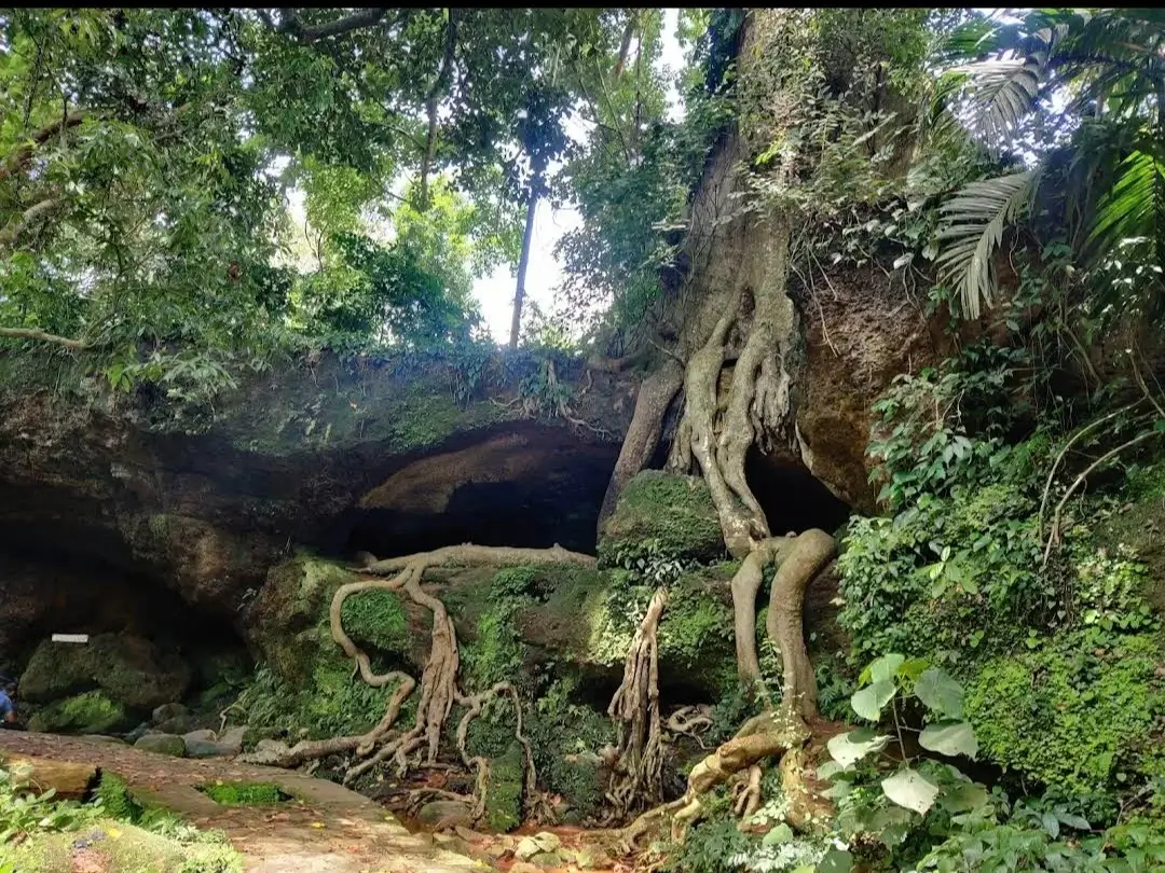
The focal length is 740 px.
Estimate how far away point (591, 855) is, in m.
5.598
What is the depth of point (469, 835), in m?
6.305
